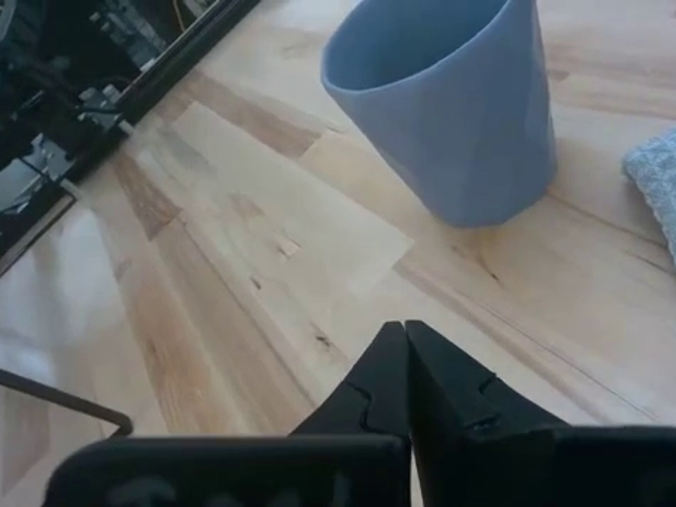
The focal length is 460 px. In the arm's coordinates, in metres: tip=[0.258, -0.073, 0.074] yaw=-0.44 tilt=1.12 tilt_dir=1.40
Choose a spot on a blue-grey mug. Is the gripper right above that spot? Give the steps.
Blue-grey mug: pixel (420, 49)
Going straight down, the gripper lands at: (499, 445)
Gap right in the picture ≈ 0.012 m (measured parallel to the ground, though from here the point appears left of the landing spot)
Gap up in the picture ≈ 0.171 m
Picture right, in the arm's axes = (cos(yaw), sin(yaw)) = (cos(-0.44), sin(-0.44)) = (0.905, -0.426)
Picture up, in the arm's axes = (-sin(yaw), cos(yaw)) = (0.426, 0.905)
Move = gap right × picture right + gap up × picture up = 0.012 × (0.905, -0.426) + 0.171 × (0.426, 0.905) = (0.084, 0.150) m
Goal = tip + move = (0.258, -0.073) + (0.084, 0.150) = (0.342, 0.077) m
Distance to move = √(0.084² + 0.150²) = 0.172 m
Lined up (within 0.02 m)? 0.172 ≥ 0.02, so no
